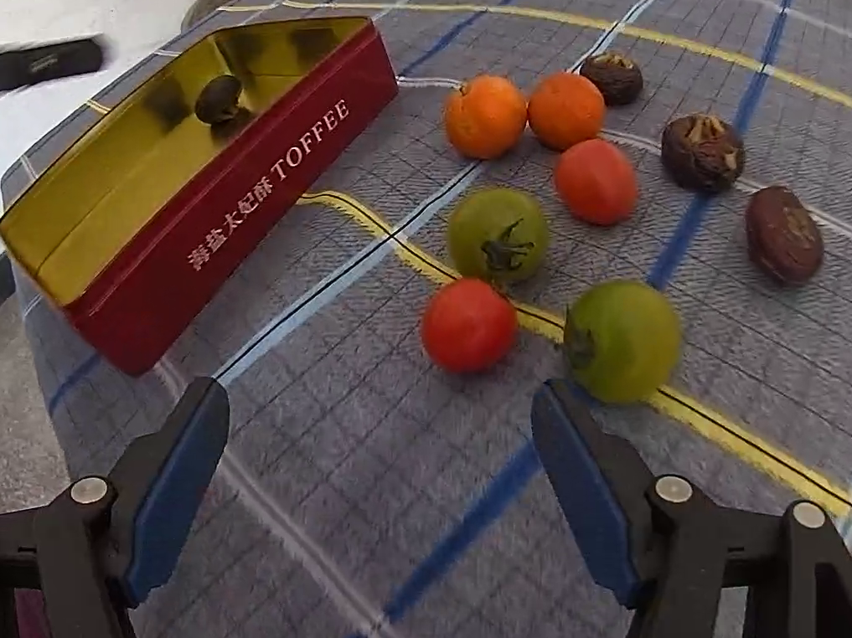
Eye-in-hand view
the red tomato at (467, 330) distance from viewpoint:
0.153 m.
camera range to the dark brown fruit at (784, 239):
0.134 m.
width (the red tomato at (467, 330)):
0.030 m.
